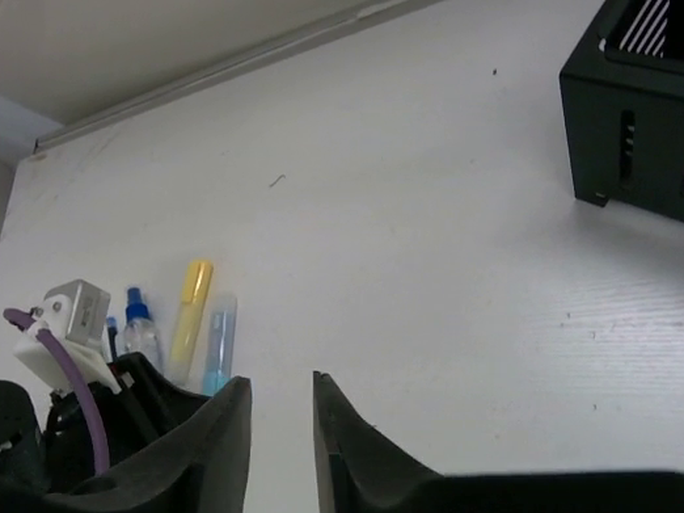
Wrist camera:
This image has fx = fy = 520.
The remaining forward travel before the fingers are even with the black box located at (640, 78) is 14cm.
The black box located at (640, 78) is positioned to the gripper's right.
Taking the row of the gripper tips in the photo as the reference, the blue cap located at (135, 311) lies above it.
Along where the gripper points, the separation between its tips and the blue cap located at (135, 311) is 25cm.
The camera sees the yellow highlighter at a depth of 49cm.
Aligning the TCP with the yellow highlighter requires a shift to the left.
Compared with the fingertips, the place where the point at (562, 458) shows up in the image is lower.
